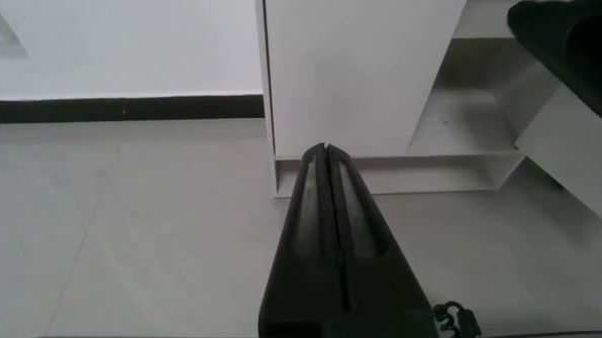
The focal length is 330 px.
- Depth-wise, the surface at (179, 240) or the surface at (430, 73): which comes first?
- The surface at (430, 73).
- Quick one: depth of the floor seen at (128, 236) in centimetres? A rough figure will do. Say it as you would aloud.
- Seventy centimetres.
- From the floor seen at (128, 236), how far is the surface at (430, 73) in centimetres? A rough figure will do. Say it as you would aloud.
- Sixty-eight centimetres.
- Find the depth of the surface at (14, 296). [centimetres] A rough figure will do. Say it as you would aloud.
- Sixty-two centimetres.
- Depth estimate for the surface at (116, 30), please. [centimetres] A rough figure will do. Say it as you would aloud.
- Seventy-three centimetres.
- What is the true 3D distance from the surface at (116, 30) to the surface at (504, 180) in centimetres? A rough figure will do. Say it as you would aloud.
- Ninety-six centimetres.
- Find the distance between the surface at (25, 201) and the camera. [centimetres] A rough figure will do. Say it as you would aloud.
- Seventy-five centimetres.
